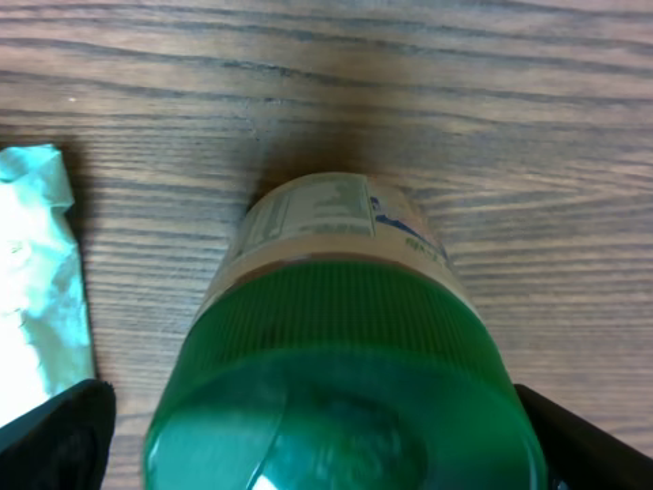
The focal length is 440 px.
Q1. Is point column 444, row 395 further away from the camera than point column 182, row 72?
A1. No.

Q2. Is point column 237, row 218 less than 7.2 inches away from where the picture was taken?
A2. Yes.

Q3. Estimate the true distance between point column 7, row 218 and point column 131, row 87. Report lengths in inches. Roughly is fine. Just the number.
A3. 2

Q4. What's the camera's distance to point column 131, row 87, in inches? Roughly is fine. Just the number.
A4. 5

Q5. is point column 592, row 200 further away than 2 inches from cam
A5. Yes.

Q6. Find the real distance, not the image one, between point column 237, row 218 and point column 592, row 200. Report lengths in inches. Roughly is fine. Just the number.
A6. 4

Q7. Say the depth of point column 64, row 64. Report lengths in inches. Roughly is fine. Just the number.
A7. 5

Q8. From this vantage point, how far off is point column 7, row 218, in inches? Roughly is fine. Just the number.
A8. 4

